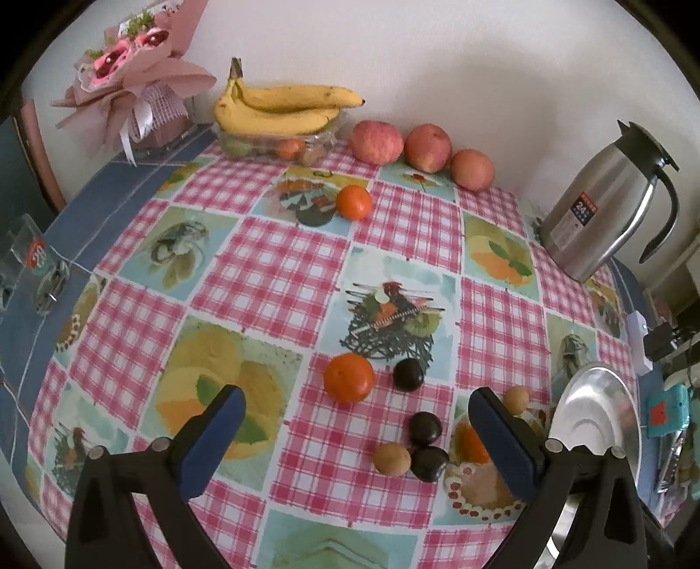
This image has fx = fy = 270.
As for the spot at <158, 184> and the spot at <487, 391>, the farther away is the spot at <158, 184>.
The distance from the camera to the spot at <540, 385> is 0.23 meters.
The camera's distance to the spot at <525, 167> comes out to 0.36 meters.
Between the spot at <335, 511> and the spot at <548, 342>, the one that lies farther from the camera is the spot at <548, 342>.
